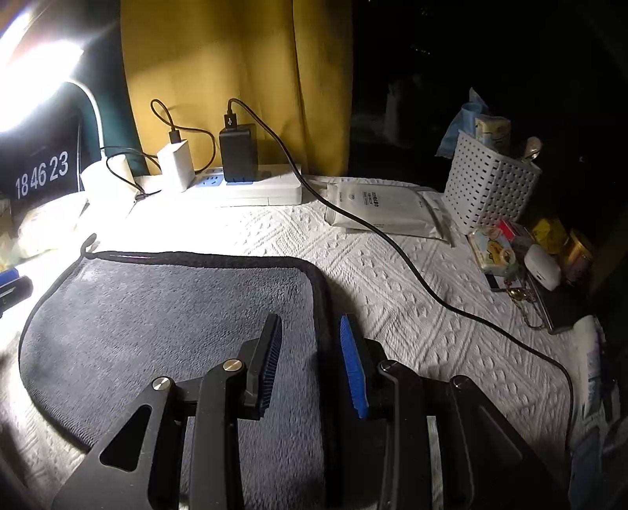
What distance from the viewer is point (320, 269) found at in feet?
0.710

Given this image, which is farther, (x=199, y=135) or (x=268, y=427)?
(x=199, y=135)

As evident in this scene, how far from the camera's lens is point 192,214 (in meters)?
0.270

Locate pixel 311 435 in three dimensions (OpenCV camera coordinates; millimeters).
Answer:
(0, 93, 101)

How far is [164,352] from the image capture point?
13.9cm

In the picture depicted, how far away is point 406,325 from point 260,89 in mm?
303

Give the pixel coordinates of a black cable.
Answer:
[412,270]

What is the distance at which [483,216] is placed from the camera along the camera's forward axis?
0.239 metres

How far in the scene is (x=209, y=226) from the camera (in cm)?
25.4

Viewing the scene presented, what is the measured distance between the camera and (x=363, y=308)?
7.33 inches

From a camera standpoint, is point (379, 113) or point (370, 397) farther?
point (379, 113)

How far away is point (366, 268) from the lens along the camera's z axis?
0.218 metres

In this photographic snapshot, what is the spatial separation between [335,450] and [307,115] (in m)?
0.331

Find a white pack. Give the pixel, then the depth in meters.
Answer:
(385, 209), 0.256 meters

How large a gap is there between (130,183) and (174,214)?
10.7 centimetres

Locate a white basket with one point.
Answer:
(490, 188)

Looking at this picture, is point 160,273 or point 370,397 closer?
point 370,397

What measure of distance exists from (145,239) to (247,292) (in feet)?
0.518

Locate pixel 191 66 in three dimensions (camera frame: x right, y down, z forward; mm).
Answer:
(-153, -243, 209)

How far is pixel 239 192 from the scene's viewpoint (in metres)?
0.275
